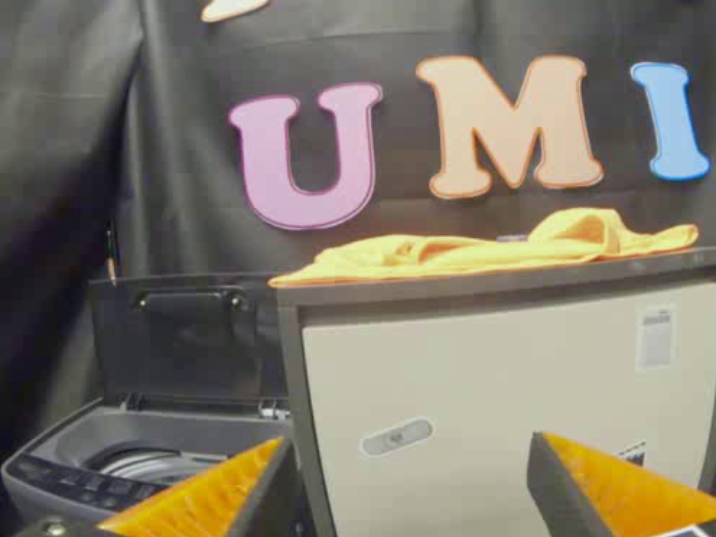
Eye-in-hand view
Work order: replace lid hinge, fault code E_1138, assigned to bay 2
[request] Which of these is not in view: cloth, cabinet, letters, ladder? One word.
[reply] Ladder
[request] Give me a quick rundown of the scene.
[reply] A pale-fronted cabinet with a dark frame stands against a black sheet backdrop, with a piece of cloth lying on top. Large cut-out letters are stuck to the backdrop, and an open appliance sits beside the cabinet. Two orange gripper fingers reach in from the bottom edge.
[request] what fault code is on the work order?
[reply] Fault code E_1138
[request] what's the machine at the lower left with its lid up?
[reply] It looks like a top-loading washing machine.
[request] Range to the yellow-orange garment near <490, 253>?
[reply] approximately 357 mm
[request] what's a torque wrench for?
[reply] It tightens a bolt or nut to a set torque.
